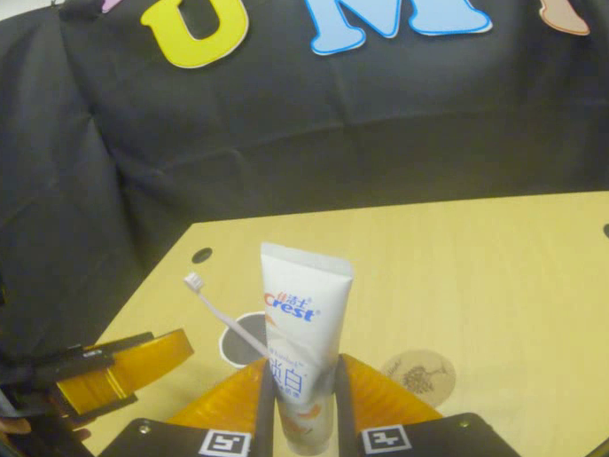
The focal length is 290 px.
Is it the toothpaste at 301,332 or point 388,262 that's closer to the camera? The toothpaste at 301,332.
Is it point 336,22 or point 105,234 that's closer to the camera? Point 336,22.
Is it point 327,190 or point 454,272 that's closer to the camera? Point 454,272.
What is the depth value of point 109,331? 46.5 centimeters.
